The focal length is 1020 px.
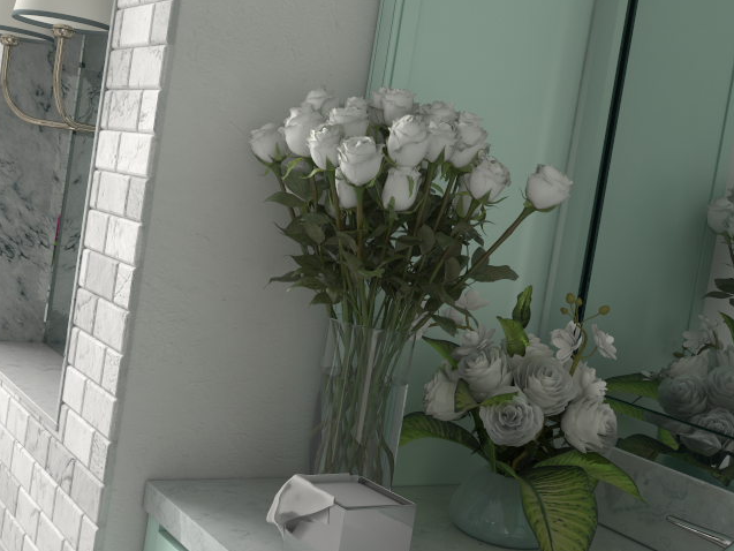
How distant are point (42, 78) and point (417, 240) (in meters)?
1.29

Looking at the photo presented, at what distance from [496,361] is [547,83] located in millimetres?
573

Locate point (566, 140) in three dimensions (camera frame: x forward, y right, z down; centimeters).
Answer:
(188, 36, -25)

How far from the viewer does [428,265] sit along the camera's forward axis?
150cm

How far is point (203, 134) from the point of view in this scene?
1.53 meters

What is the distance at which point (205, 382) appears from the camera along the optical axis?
160 cm

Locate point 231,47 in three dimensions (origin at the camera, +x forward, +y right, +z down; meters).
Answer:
(1.54, -0.21, -0.35)

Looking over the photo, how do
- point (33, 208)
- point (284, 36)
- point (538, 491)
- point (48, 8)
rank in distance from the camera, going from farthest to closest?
point (33, 208) > point (48, 8) > point (284, 36) > point (538, 491)

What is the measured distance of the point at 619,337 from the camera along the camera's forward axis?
1.78 meters

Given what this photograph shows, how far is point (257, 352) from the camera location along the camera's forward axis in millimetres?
1646

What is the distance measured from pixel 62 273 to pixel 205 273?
87 centimetres

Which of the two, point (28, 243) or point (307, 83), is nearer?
point (307, 83)

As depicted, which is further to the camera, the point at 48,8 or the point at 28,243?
the point at 28,243

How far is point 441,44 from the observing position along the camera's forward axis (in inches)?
66.5

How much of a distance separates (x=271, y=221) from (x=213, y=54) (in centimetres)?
28

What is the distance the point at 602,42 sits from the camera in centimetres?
184

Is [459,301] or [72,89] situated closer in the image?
[459,301]

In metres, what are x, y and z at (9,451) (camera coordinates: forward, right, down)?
(1.93, -0.69, 0.34)

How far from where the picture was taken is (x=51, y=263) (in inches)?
93.1

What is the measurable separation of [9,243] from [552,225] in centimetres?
123

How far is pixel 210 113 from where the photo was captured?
1534 mm

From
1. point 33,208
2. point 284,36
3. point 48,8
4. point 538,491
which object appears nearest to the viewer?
point 538,491

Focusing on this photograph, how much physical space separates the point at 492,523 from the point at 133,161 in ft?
2.52
